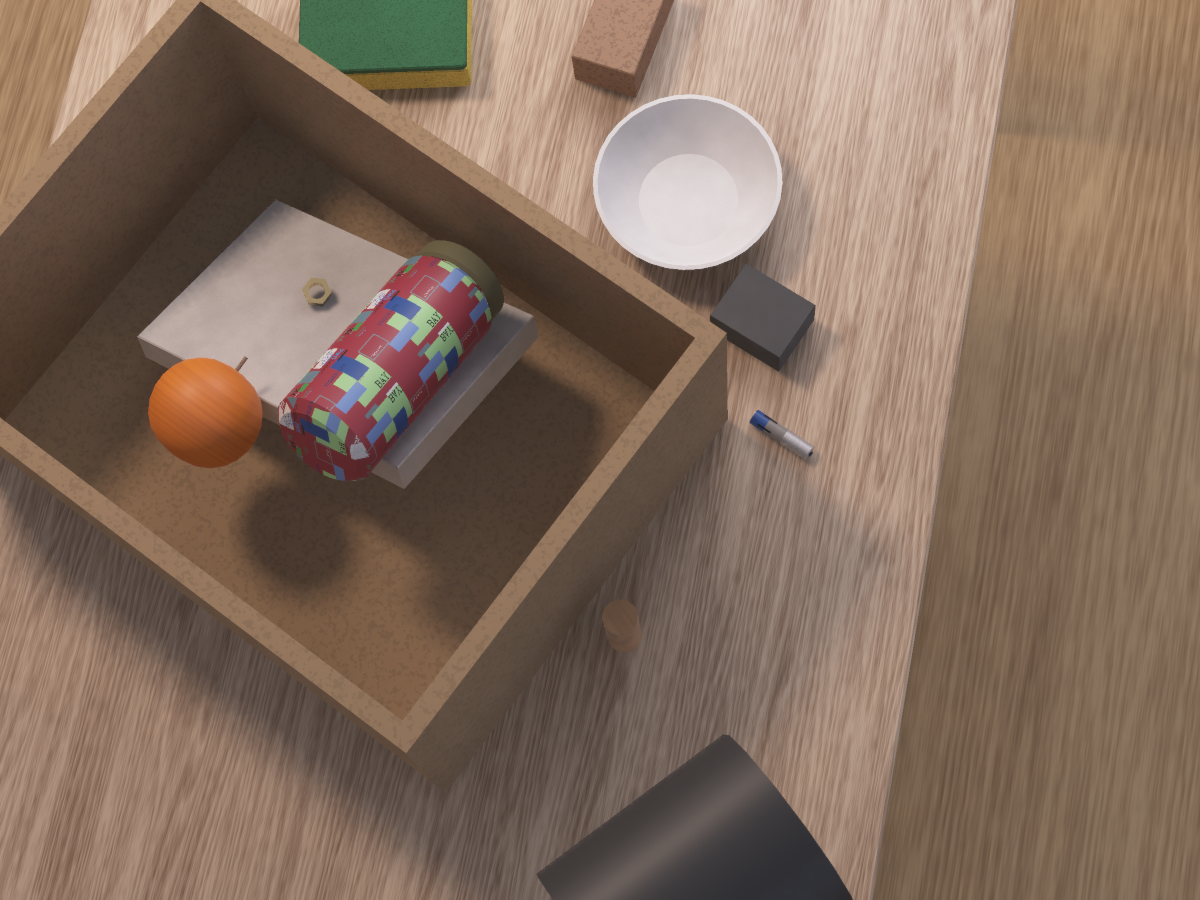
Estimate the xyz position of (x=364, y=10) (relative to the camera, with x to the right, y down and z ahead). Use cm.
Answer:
(-16.0, -29.8, 147.9)

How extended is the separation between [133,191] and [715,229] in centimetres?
38.1

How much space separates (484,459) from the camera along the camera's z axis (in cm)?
141.6

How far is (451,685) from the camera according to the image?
3.959ft

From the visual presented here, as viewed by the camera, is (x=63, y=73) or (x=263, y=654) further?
(x=63, y=73)

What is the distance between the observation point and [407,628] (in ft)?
4.554

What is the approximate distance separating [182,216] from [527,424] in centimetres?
28.0

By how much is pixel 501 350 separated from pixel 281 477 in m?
0.183

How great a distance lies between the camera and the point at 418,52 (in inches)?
57.79

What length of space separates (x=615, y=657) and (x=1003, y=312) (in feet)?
2.906

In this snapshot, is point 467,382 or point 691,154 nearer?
point 467,382

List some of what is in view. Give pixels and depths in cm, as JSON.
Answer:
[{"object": "block", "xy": [763, 317], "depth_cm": 140.4}, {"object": "nut", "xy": [314, 283], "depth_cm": 138.3}]

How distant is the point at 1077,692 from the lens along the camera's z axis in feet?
6.638

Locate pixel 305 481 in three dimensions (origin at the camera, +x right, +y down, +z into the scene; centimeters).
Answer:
(-19.2, 2.1, 142.0)

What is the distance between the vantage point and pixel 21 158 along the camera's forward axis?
7.350 feet

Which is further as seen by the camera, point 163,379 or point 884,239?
point 884,239

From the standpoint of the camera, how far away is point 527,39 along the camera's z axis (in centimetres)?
150.2

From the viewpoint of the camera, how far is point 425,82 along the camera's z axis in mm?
1486
